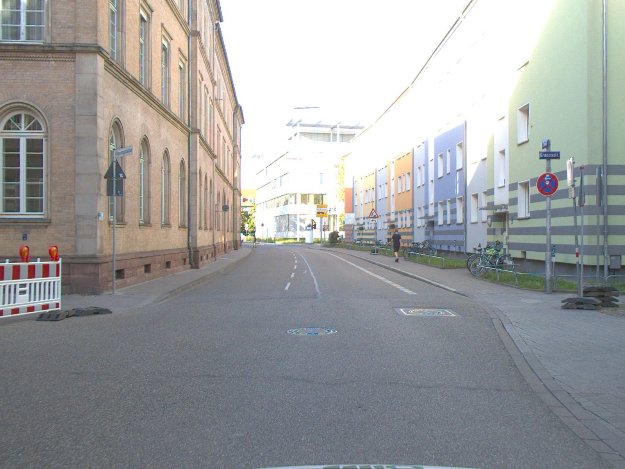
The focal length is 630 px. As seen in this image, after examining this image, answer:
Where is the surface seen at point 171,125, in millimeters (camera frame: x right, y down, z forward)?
(-5517, -4072, 24975)

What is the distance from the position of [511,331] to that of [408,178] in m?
40.0

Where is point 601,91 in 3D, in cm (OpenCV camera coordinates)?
(847, -399, 1812)

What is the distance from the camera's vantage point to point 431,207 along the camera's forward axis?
41.0 m

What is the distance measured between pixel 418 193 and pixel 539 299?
100 feet

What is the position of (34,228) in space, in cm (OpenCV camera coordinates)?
(-698, -15, 1618)

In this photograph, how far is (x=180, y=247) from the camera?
26.6m

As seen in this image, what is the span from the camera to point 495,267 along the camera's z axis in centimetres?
2311

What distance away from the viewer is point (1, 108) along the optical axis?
1591 centimetres

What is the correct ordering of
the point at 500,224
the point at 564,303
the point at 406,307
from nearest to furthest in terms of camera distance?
the point at 406,307, the point at 564,303, the point at 500,224

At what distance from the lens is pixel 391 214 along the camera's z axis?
5601cm

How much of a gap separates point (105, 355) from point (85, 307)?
213 inches

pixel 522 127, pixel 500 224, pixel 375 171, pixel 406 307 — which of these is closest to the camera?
pixel 406 307

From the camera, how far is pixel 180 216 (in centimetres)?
2676

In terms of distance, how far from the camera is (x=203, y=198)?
103 feet

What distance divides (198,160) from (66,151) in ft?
41.7

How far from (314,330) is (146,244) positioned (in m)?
12.5

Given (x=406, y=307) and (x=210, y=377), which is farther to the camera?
(x=406, y=307)

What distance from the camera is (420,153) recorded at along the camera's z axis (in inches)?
1755

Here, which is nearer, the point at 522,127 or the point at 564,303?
the point at 564,303

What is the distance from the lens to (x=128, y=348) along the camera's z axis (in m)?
8.45

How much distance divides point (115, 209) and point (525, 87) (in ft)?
51.0

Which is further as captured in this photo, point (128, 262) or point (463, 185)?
point (463, 185)
